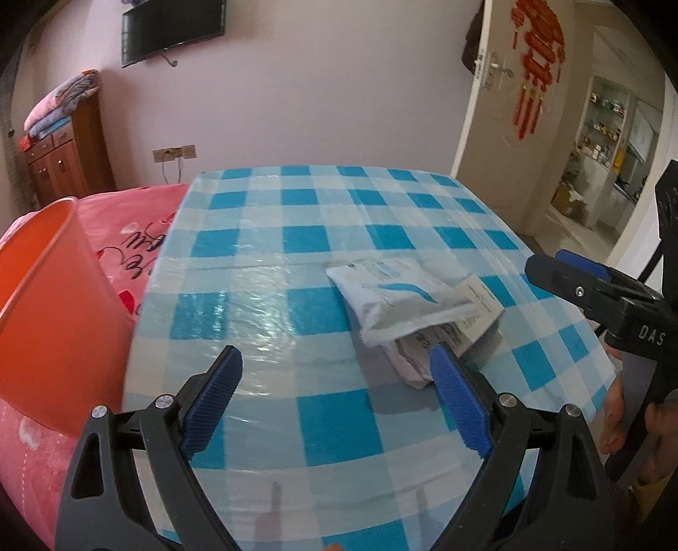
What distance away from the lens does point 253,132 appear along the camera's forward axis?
1308mm

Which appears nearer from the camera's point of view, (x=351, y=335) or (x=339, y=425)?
(x=339, y=425)

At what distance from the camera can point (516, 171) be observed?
3.752 ft

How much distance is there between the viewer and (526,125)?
0.928m

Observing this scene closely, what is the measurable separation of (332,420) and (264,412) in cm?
5.1

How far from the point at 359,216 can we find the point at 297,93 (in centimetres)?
122.7

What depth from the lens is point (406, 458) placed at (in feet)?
0.504

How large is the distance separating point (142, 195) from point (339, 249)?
669mm

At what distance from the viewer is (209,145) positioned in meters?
1.332

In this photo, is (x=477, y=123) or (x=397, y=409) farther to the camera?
(x=477, y=123)

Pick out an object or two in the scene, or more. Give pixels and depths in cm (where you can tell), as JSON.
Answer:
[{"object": "pink bed", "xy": [139, 220], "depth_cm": 50.6}, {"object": "orange bin", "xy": [55, 305]}]

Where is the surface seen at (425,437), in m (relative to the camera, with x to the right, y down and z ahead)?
(0.070, 0.125, 0.166)

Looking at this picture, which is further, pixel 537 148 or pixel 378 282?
pixel 537 148

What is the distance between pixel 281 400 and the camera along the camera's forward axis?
7.05 inches

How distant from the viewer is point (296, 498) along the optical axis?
0.127m

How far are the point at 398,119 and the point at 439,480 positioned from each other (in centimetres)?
157.4

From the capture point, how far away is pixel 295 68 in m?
1.046

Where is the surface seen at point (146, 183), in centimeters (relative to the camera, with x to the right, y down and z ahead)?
(-138.3, -68.8, 144.7)
